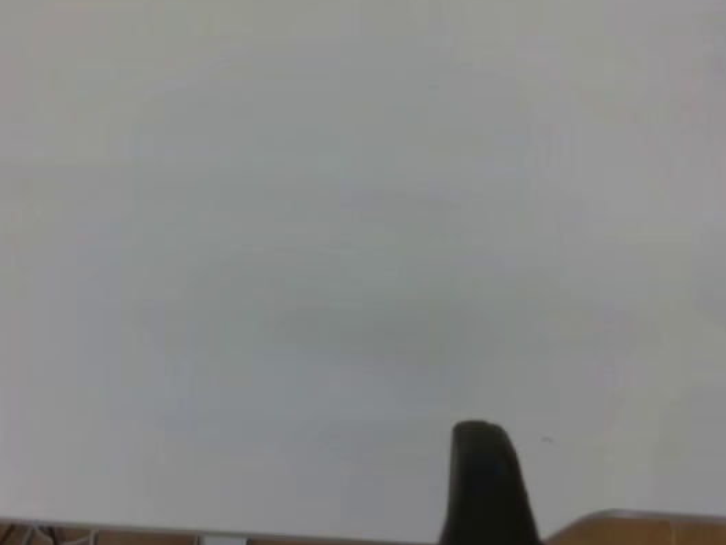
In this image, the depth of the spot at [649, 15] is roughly 62.2 centimeters.
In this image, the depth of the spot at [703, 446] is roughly 47.4 centimeters.
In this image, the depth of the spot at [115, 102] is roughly 58.4 centimeters.
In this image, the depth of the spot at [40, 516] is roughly 45.0 centimeters.
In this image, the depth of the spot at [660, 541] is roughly 114.1 centimeters.
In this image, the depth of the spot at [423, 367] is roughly 49.5 centimeters.
